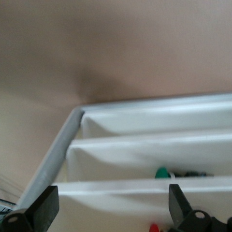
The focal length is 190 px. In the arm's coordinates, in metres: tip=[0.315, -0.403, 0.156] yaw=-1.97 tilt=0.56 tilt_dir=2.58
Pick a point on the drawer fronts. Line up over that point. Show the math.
Drawer fronts: pixel (163, 194)
Where the gripper would land: (129, 96)
Error right in the picture ~ 0.044 m
Error up in the picture ~ -0.009 m
Picture right, in the arm's axes = (cos(yaw), sin(yaw)) = (cos(-1.97), sin(-1.97)) = (-0.389, -0.921)
Picture up, in the arm's axes = (-sin(yaw), cos(yaw)) = (0.921, -0.389)
Move = error right * picture right + error up * picture up = 0.044 * (-0.389, -0.921) + (-0.009) * (0.921, -0.389) = (-0.025, -0.037) m
Goal = tip + move = (0.315, -0.403) + (-0.025, -0.037) = (0.290, -0.440) m
Length of the move = sqrt((-0.025)**2 + (-0.037)**2) = 0.045 m
Lined up before moving (within 0.02 m)? 0.045 >= 0.02, so no
